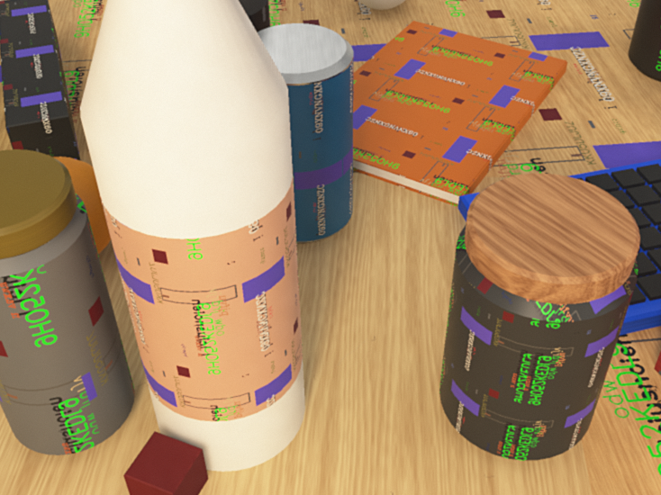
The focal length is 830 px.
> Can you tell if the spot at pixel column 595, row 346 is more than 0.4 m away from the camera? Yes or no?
no
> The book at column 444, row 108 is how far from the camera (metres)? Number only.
0.622
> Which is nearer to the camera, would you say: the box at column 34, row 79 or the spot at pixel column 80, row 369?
spot at pixel column 80, row 369
